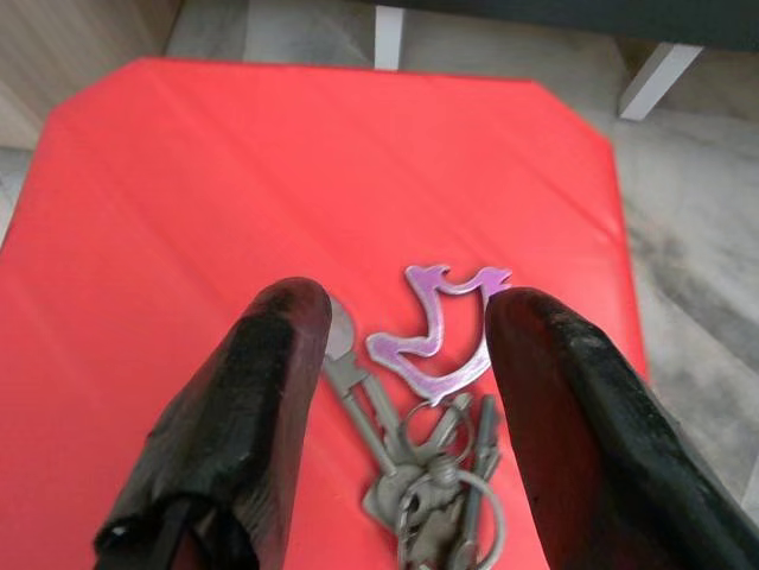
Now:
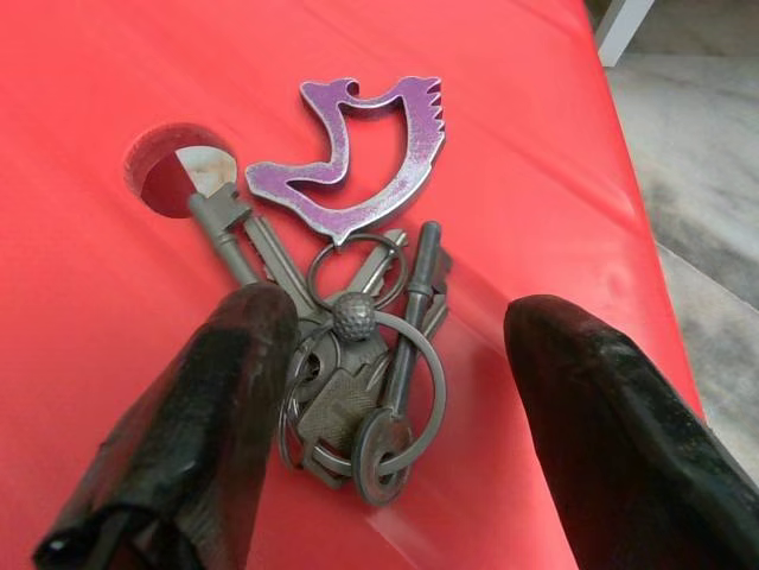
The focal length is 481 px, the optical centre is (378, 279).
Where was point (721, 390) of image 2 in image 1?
[706, 438]
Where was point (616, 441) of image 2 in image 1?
on the gripper
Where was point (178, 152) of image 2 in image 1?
hidden
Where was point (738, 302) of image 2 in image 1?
[731, 358]
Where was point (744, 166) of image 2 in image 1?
[752, 230]
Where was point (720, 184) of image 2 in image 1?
[728, 245]
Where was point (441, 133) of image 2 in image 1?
hidden
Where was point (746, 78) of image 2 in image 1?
out of view
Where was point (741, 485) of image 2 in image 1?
on the gripper
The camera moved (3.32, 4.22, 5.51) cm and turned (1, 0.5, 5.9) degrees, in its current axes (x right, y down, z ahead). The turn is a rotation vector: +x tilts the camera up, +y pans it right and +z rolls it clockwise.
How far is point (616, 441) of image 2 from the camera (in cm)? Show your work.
In image 1: it moves with the camera, so can't triangulate
Depth by eye: about 6.1 cm
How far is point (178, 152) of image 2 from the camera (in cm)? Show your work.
In image 1: hidden, so can't triangulate
Depth by eye: about 13.8 cm
